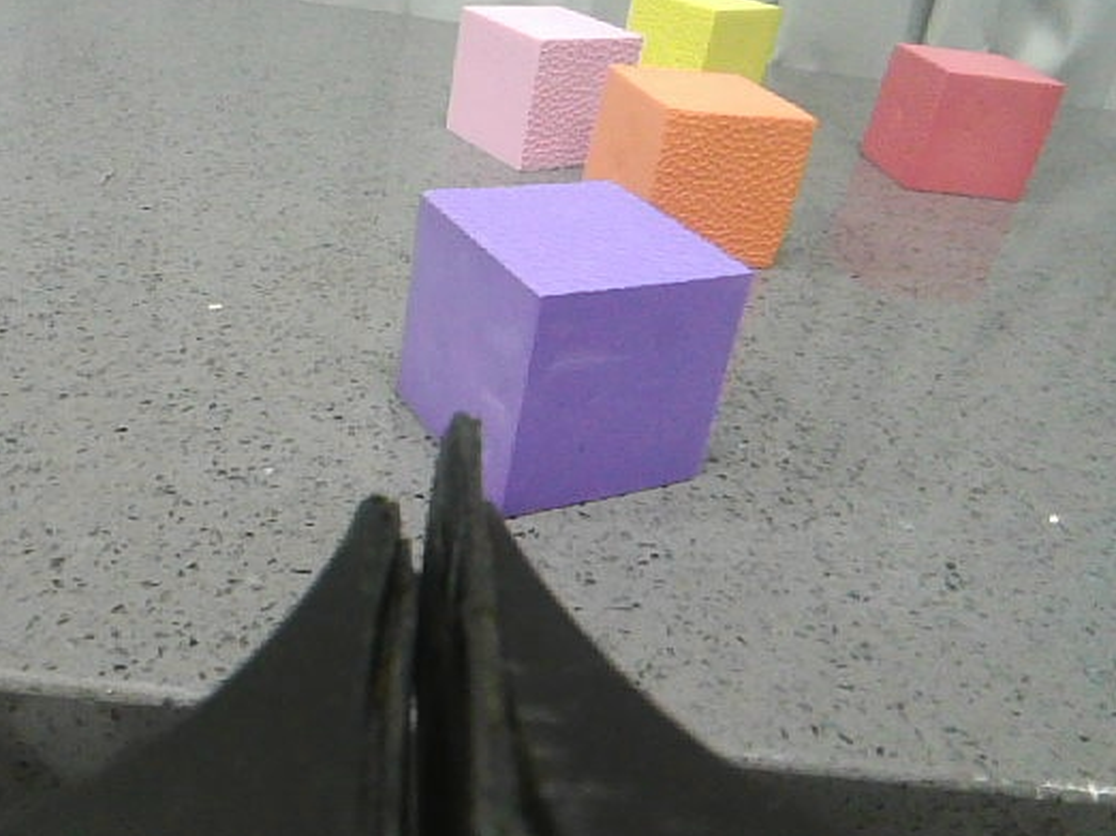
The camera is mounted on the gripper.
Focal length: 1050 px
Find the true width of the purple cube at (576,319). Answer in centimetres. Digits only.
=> 8.2
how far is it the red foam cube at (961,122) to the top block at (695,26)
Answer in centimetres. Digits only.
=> 14.8
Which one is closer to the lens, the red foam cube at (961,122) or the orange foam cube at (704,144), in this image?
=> orange foam cube
